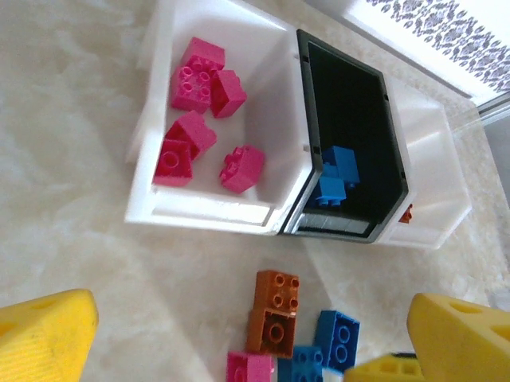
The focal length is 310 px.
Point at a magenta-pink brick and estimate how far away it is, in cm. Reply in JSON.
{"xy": [240, 175], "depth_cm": 25.6}
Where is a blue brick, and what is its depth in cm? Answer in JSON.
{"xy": [337, 330], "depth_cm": 27.3}
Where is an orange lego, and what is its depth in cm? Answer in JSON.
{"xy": [272, 329], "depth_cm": 24.7}
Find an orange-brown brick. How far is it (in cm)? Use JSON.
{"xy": [276, 288], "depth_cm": 25.5}
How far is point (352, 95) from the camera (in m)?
0.352
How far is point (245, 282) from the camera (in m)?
0.265
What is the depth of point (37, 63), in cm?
23.1
